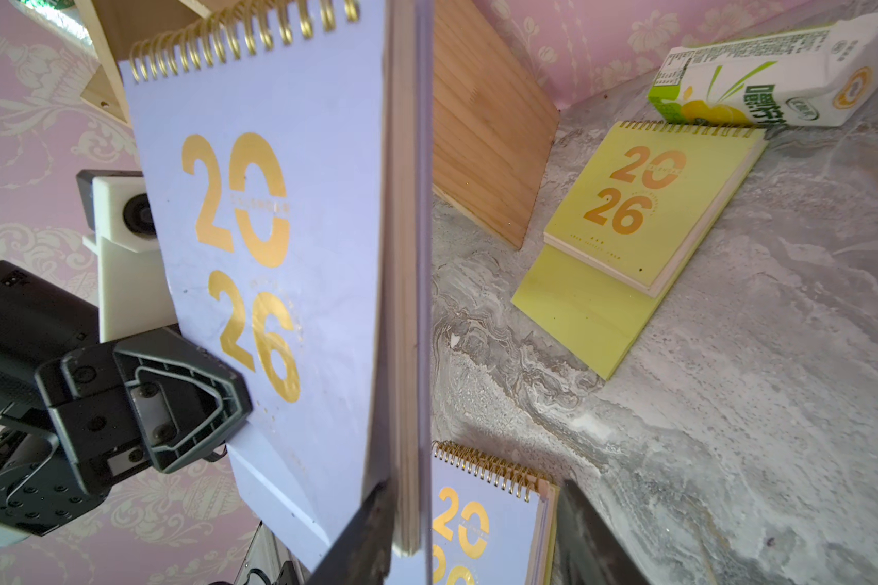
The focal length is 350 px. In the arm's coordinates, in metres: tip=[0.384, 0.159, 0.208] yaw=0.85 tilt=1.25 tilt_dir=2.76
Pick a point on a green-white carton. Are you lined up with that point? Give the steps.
Green-white carton: pixel (777, 70)
Spot straight below the gripper: (705, 546)
Gap right in the image ≈ 0.149 m
Gap up in the image ≈ 0.240 m
Image right, in the arm's axes = (cos(yaw), sin(yaw)) = (cos(0.85), sin(0.85)) = (0.660, 0.751)
Image up, in the arm's axes = (-sin(yaw), cos(yaw)) = (-0.751, 0.660)
Move = gap right * image right + gap up * image up = 0.149 * (0.660, 0.751) + 0.240 * (-0.751, 0.660) = (-0.082, 0.270) m
Target = tip + move = (0.384, 0.159) + (-0.082, 0.270) = (0.302, 0.429) m
Length of the move = sqrt((-0.082)^2 + 0.270^2) = 0.282 m
Lined up (within 0.02 m)? 0.282 >= 0.02, so no
